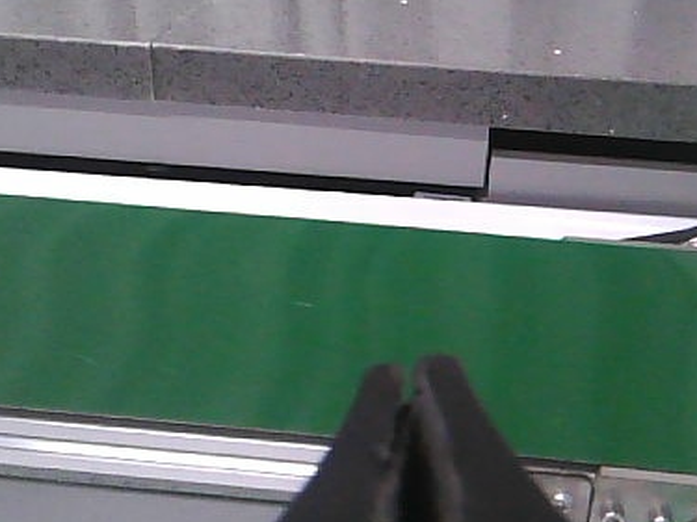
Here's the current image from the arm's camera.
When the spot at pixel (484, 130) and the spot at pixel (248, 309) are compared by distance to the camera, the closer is the spot at pixel (248, 309).
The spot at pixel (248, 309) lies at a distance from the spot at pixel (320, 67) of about 25.5 centimeters.
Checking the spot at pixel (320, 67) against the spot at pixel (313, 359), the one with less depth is the spot at pixel (313, 359).
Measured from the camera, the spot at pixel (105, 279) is 38.5 centimeters away.
